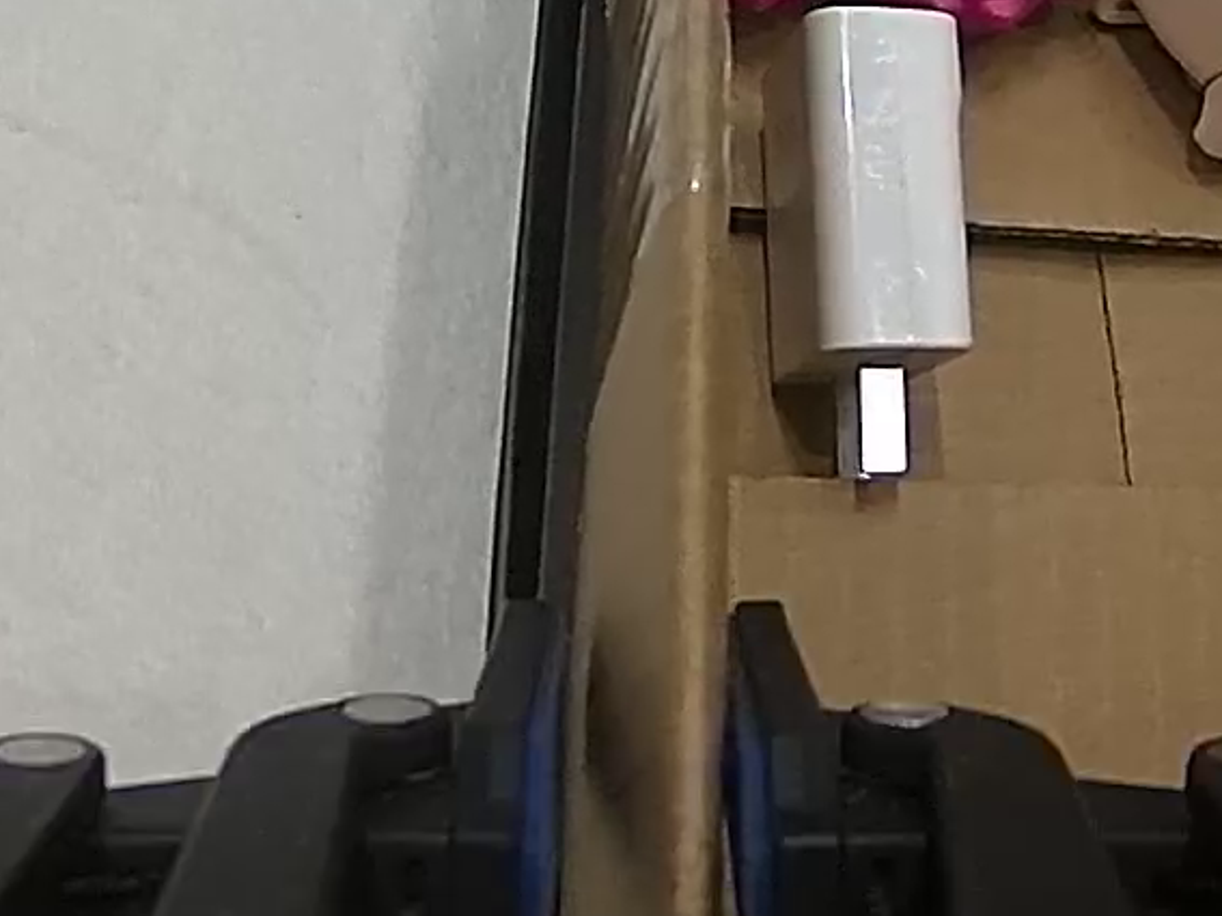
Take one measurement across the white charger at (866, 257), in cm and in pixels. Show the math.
Actual span ≈ 6.4 cm
Opposite edges: (856, 6), (876, 480)
Span in pixels = √((876 - 856)² + (480 - 6)²) = 474 px
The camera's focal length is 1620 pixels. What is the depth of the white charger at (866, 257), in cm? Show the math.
Depth = focal length · actual span / span in pixels = 1620 · 6.4 / 474 = 21.9 cm
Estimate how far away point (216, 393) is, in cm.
24.0
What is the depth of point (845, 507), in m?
0.221
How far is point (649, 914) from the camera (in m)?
0.119
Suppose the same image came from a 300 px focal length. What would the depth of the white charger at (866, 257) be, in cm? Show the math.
Depth = focal length · actual span / span in pixels = 300 · 6.4 / 474 = 4.1 cm
